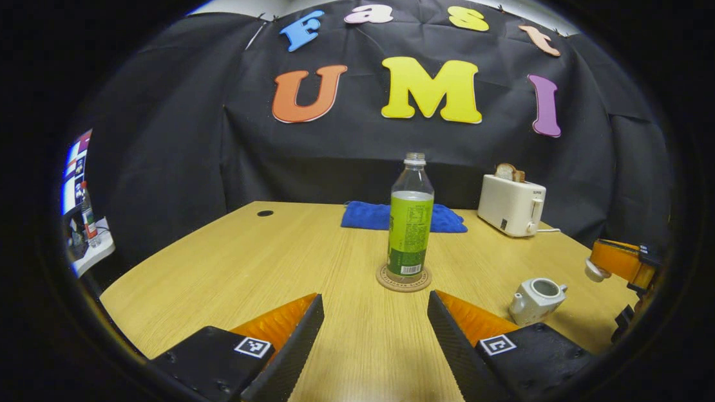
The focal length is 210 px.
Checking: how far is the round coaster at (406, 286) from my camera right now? 0.260 m
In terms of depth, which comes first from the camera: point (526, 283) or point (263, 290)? point (526, 283)
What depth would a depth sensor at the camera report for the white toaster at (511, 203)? 0.390 m
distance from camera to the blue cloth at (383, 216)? 0.551 m
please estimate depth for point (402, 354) 0.146 m
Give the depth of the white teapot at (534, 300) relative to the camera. 0.124 m
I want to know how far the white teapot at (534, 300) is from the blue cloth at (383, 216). 0.446 m
